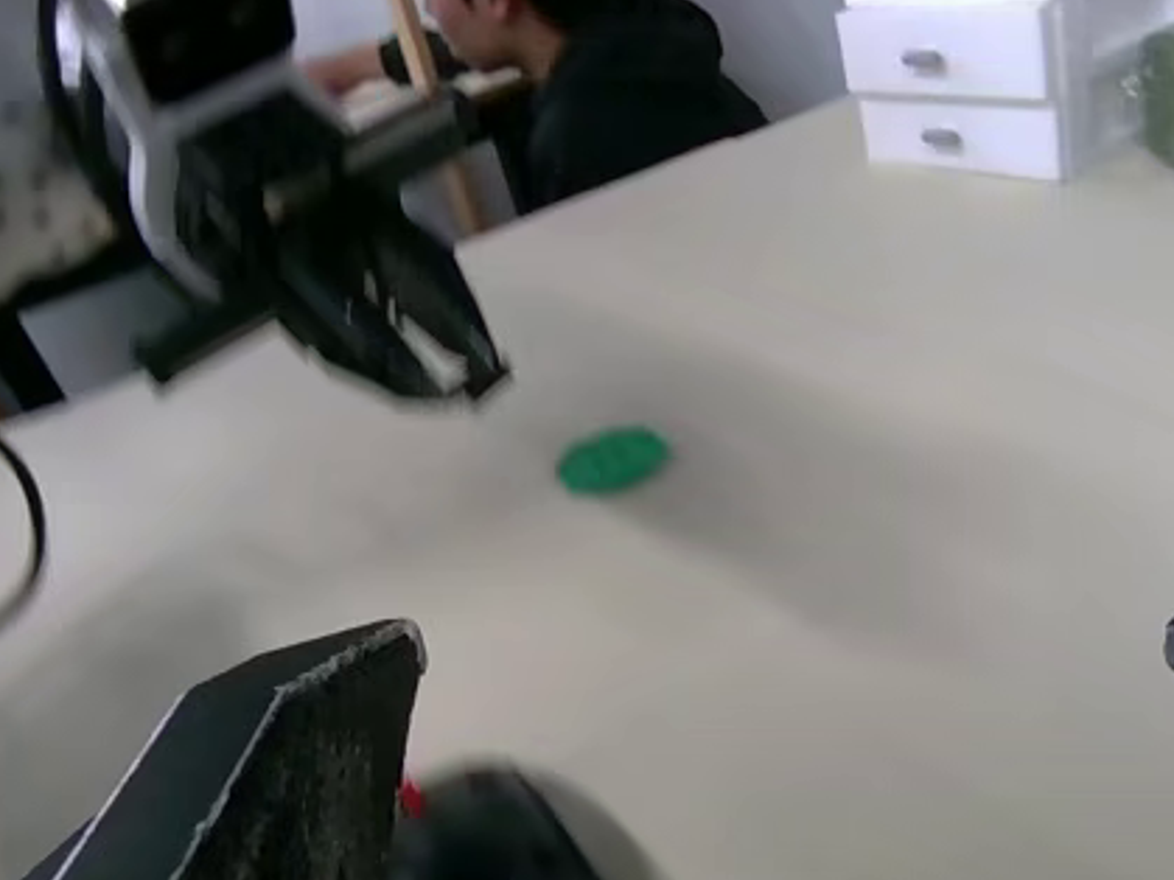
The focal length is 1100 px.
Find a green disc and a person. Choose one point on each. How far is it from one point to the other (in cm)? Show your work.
Green disc: at (615, 455), depth ≈ 46.0 cm
Person: at (550, 32), depth ≈ 115.2 cm
Difference across the image ≈ 54.1 cm
Depth difference = 115.2 − 46.0 = 69.2 cm
Distance = √(difference across the image² + depth difference²) = √(54.1² + 69.2²) = 87.8 cm
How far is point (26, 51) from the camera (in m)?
0.319
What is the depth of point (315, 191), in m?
0.283
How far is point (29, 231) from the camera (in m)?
0.339
